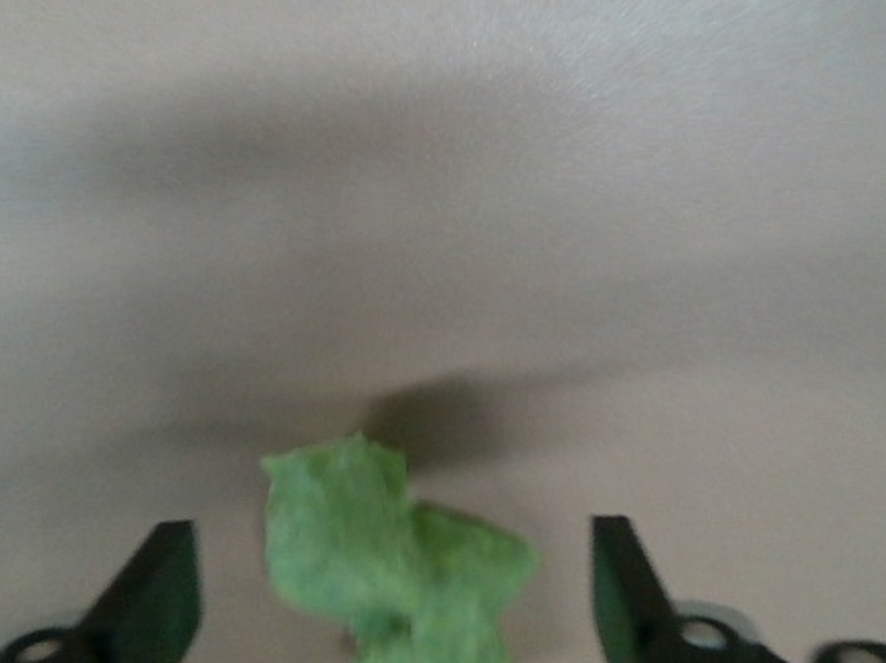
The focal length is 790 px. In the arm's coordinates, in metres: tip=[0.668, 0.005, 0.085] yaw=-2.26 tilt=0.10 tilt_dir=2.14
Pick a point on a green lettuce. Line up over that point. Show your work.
Green lettuce: at (403, 599)
Going straight down, the gripper lands at: (418, 389)
Offset right in the picture ≈ -0.004 m
Offset up in the picture ≈ -0.054 m
Picture right, in the arm's axes = (cos(yaw), sin(yaw)) = (cos(-2.26), sin(-2.26)) = (-0.636, -0.772)
Picture up, in the arm's axes = (-sin(yaw), cos(yaw)) = (0.772, -0.636)
Move = offset right × picture right + offset up × picture up = -0.004 × (-0.636, -0.772) + (-0.054) × (0.772, -0.636) = (-0.039, 0.037) m
New position = tip + move = (0.668, 0.005) + (-0.039, 0.037) = (0.629, 0.042) m
Distance to move = √((-0.039)² + 0.037²) = 0.054 m
Lined up before the move (within 0.02 m)? 0.054 ≥ 0.02, so no
